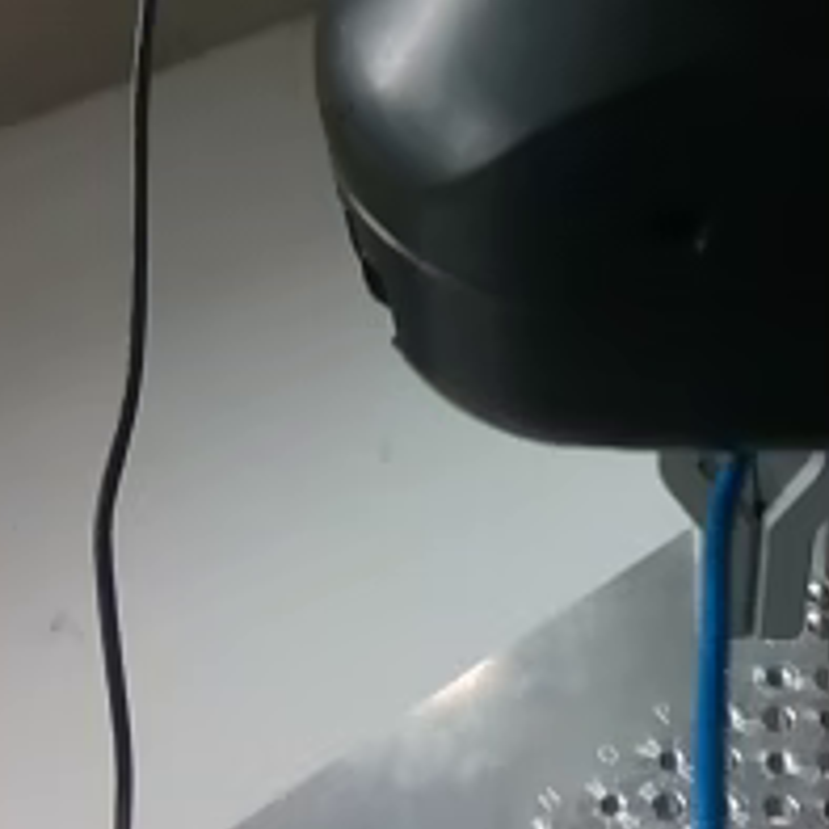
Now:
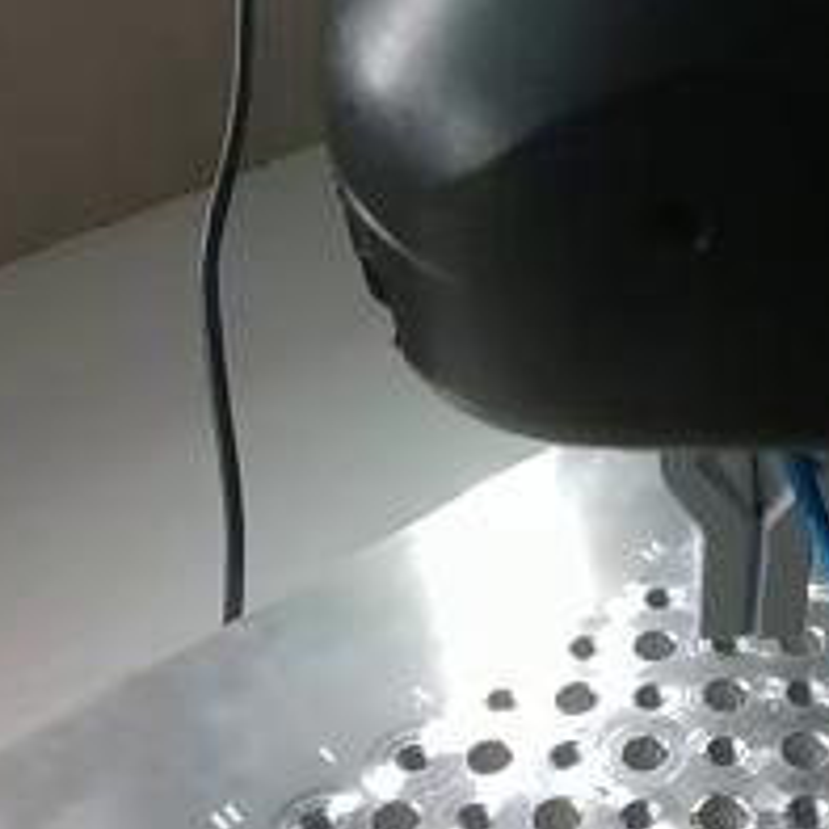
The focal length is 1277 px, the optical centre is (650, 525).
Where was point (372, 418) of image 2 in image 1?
[304, 355]
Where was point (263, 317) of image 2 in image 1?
[195, 236]
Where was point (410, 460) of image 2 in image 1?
[341, 403]
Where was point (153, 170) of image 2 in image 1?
[83, 64]
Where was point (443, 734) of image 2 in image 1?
out of view
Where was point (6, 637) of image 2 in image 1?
out of view
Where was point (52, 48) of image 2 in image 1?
out of view
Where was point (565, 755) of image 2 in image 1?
out of view
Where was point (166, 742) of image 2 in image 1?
out of view
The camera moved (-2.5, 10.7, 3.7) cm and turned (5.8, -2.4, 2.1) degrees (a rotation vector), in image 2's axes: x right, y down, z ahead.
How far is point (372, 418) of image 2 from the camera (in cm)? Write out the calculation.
In image 1: (304, 355)
Lens distortion: small
Corrected for the turn = (304, 355) rotated by (-5.8, 2.4, -2.1) degrees = (360, 498)
Disparity in y = 498 - 418 = 80 px
Pixels from centre = 498 - 525 = -27 px
Depth = (focal length * move down - pixels from centre * move ahead) / disparity = (1277 * 10.7 - (-27) * 3.7) / 80 = (13663.9 - (-99.9)) / 80 = 13763.8 / 80 = 172.0 cm
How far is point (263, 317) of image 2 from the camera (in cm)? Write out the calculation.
In image 1: (195, 236)
Lens distortion: small
Corrected for the turn = (195, 236) rotated by (-5.8, 2.4, -2.1) degrees = (254, 388)
Disparity in y = 388 - 317 = 71 px
Pixels from centre = 388 - 525 = -137 px
Depth = (focal length * move down - pixels from centre * move ahead) / disparity = (1277 * 10.7 - (-137) * 3.7) / 71 = (13663.9 - (-506.9)) / 71 = 14170.8 / 71 = 199.6 cm
